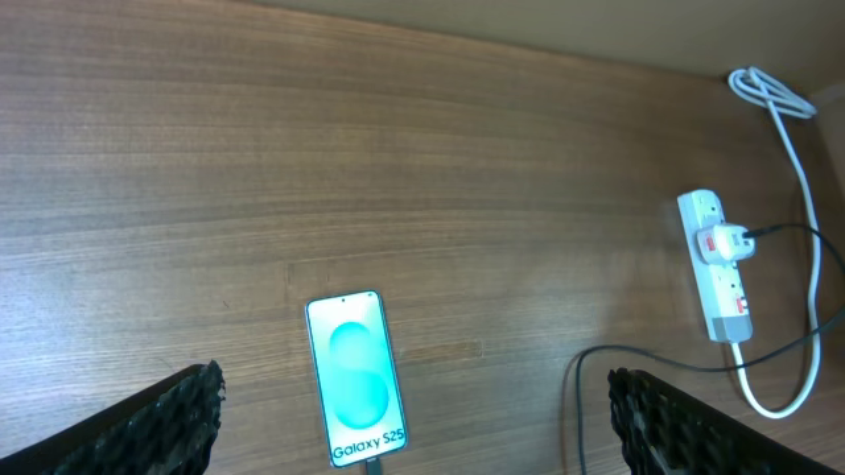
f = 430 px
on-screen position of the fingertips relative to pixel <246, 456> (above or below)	above
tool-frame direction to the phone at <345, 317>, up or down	down
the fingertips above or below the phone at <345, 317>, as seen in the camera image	below
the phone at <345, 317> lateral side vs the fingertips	left
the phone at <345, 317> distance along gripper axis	25 centimetres
